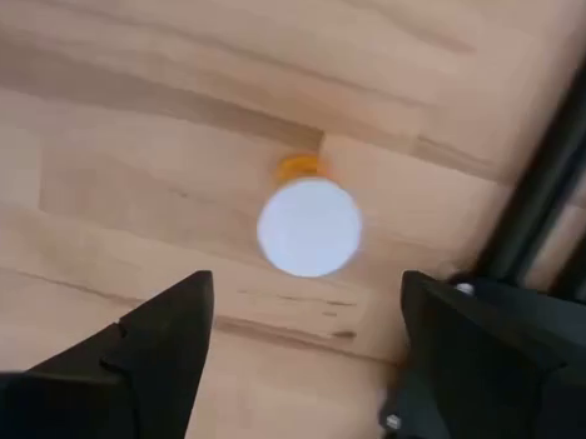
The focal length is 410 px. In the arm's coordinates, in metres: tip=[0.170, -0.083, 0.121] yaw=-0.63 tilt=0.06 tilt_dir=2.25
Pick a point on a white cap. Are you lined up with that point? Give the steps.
White cap: pixel (308, 224)
Where the gripper would land: (307, 204)
Offset right in the image ~ 0.001 m
Offset up in the image ~ -0.009 m
Image right, in the arm's axes = (cos(yaw), sin(yaw)) = (cos(-0.63), sin(-0.63)) = (0.808, -0.589)
Image up, in the arm's axes = (-sin(yaw), cos(yaw)) = (0.589, 0.808)
Move = offset right * image right + offset up * image up = 0.001 * (0.808, -0.589) + (-0.009) * (0.589, 0.808) = (-0.004, -0.008) m
Goal = tip + move = (0.170, -0.083) + (-0.004, -0.008) = (0.166, -0.091) m
Length of the move = sqrt((-0.004)**2 + (-0.008)**2) = 0.009 m
Lined up (within 0.02 m)? 0.009 < 0.02, so yes
